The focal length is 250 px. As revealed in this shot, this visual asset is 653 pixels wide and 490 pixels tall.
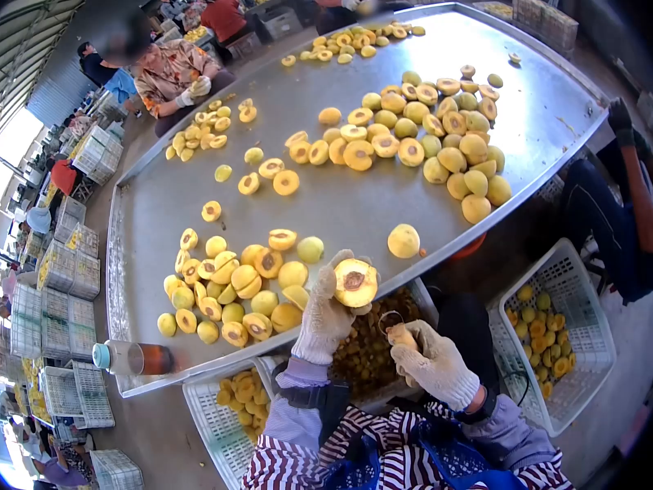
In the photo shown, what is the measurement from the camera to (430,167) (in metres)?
0.534

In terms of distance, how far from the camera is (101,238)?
1.701 m

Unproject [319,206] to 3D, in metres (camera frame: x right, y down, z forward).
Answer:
(-0.016, -0.093, 0.608)

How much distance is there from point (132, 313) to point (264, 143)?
0.788 meters

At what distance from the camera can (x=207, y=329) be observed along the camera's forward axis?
1.841ft

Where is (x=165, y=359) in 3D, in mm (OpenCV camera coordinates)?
(-468, 345, 577)

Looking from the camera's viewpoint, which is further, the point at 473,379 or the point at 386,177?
the point at 386,177

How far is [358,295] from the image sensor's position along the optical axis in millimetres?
349

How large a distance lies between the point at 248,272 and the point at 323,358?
0.949ft

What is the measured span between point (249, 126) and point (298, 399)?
881mm

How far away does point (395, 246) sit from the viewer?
500 millimetres

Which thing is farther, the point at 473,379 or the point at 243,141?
the point at 243,141

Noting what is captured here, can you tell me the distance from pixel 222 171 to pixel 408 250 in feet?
2.012

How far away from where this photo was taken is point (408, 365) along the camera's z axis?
9.88 inches

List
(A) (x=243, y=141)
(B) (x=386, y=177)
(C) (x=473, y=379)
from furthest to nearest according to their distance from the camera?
1. (A) (x=243, y=141)
2. (B) (x=386, y=177)
3. (C) (x=473, y=379)

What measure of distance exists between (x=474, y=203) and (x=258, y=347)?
1.824 feet

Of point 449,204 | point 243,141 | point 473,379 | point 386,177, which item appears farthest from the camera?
point 243,141

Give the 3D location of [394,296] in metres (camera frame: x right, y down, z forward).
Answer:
(0.217, 0.160, 0.762)

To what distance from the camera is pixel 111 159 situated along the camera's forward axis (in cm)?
205.9

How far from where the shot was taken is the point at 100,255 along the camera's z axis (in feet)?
5.378

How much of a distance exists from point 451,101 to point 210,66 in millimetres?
1179

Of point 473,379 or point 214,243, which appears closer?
point 473,379

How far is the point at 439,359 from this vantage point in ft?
0.820
